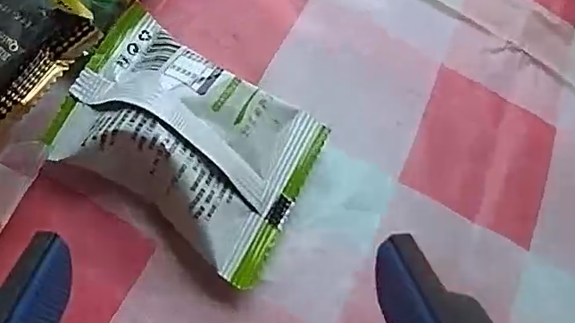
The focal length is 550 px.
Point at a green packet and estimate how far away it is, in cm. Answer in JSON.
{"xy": [223, 157], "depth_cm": 14.9}
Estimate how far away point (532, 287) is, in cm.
15.8
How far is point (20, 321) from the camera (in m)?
0.083
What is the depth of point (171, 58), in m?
0.160
